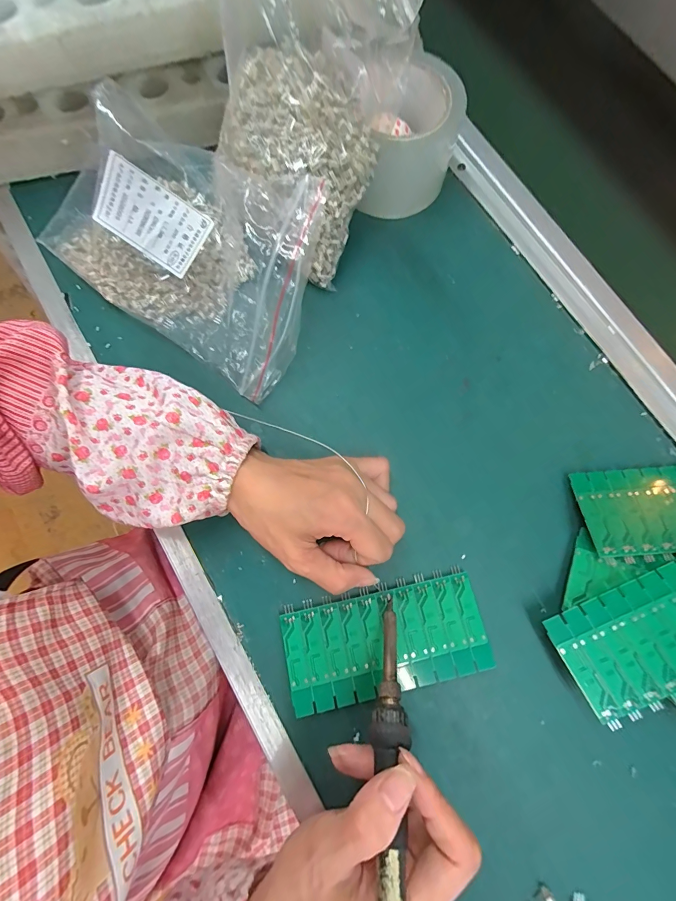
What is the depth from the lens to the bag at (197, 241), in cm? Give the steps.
Edge pixels: (41, 232), (295, 354)
True size across the view: about 22.1 cm
Size in pixels = sqrt((295 - 41)^2 + (354 - 232)^2) = 282 px
Focal length: about 350 px
Depth = focal length * true size / size in pixels = 350 * 22.1 / 282 = 27.4 cm
